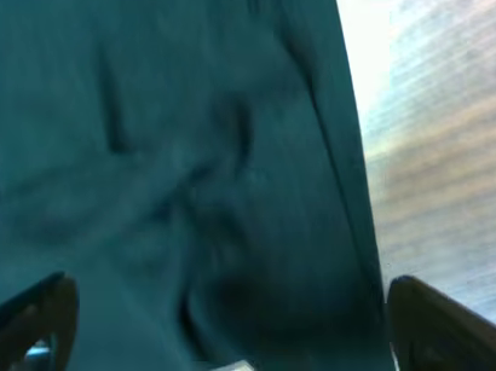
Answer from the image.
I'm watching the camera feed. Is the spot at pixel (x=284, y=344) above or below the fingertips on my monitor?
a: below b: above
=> a
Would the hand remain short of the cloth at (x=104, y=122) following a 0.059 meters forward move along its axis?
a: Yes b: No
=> a
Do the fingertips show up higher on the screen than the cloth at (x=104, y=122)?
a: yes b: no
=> b
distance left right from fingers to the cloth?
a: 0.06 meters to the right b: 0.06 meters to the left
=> b
